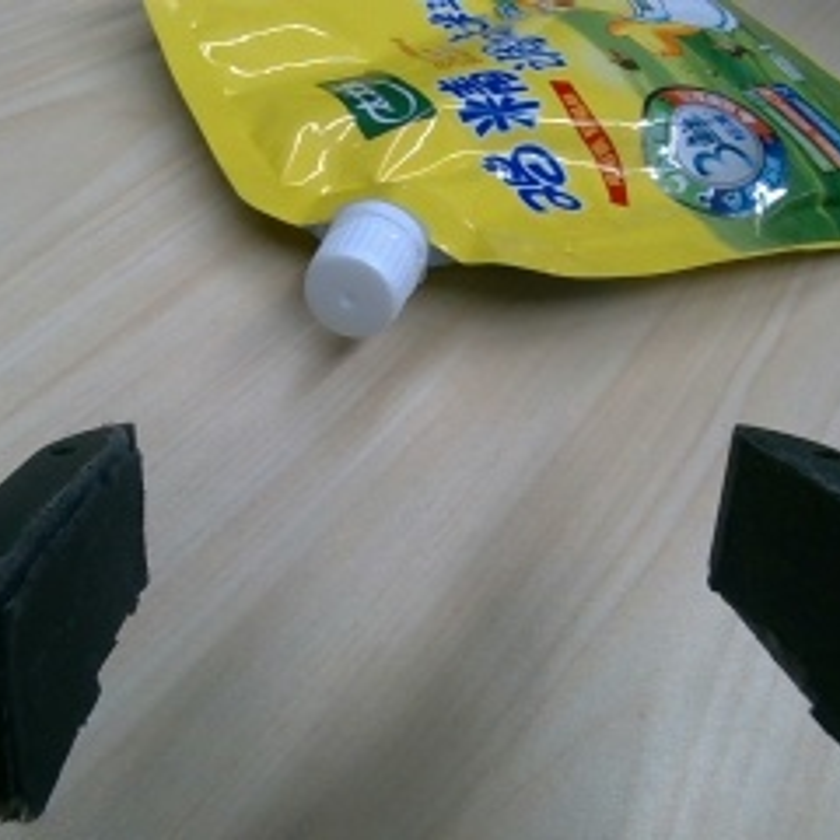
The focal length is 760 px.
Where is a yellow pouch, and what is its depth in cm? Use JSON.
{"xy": [572, 138], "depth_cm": 18.6}
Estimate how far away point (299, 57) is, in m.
0.20
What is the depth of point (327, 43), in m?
0.21
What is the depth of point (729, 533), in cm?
9.3
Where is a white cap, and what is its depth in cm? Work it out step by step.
Position in the image: (365, 271)
Edge pixels: (336, 331), (398, 206)
Size in pixels = √((398 - 336)² + (331 - 206)²) = 140 px
True size ≈ 2.8 cm
Distance from the camera = focal length × true size / size in pixels = 760 × 2.8 / 140 = 15.2 cm
